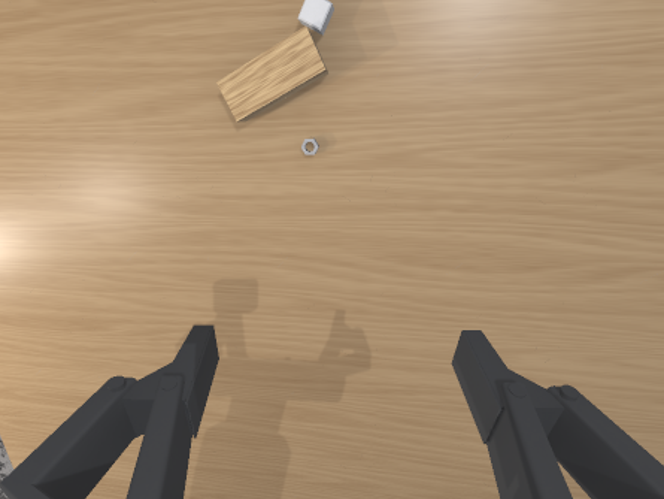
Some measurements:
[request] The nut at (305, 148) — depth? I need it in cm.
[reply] That's 31.3cm.
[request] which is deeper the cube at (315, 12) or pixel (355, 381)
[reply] Pixel (355, 381), I'd say.
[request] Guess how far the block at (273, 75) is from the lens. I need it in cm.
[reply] Approximately 28.2cm.
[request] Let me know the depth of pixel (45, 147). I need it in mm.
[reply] That's 342mm.
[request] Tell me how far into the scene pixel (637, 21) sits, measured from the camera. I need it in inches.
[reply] Maybe 10.7in.
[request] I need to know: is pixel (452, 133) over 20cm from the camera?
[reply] Yes
